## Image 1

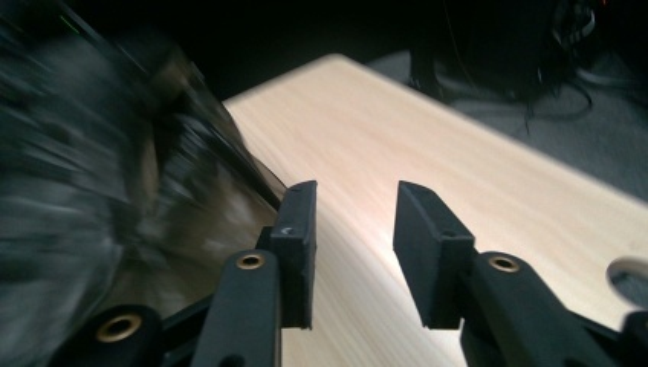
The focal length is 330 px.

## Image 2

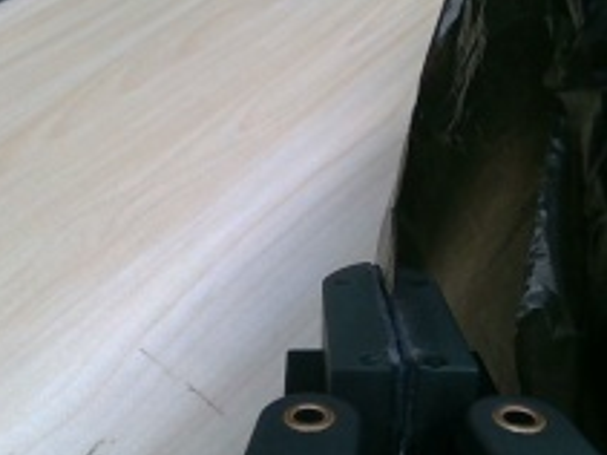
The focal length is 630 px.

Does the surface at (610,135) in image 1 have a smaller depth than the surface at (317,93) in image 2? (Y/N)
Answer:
N
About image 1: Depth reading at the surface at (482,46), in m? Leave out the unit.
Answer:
1.45
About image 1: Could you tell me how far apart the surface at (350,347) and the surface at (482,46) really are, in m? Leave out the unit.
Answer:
1.55
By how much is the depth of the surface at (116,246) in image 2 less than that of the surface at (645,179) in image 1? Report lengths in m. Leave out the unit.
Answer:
0.85
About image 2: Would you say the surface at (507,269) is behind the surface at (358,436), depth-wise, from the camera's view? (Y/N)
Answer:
Y
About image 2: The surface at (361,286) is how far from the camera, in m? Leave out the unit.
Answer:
0.11
